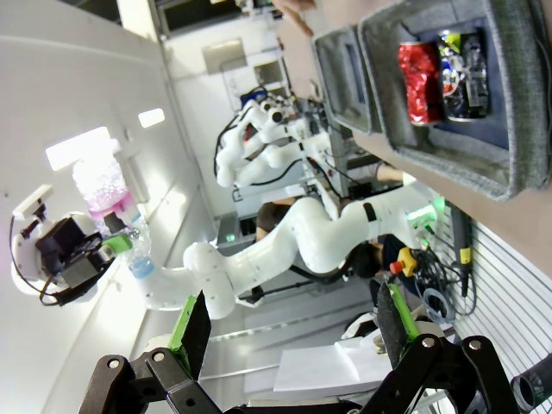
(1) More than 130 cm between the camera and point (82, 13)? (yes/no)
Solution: Yes
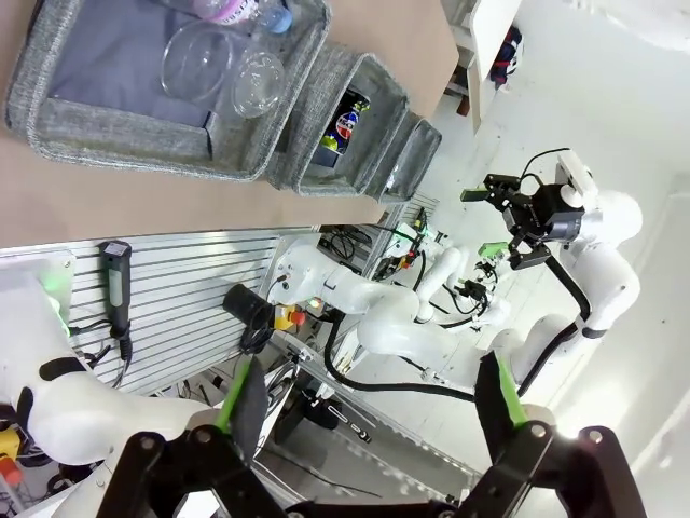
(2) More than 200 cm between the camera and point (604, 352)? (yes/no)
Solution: Yes
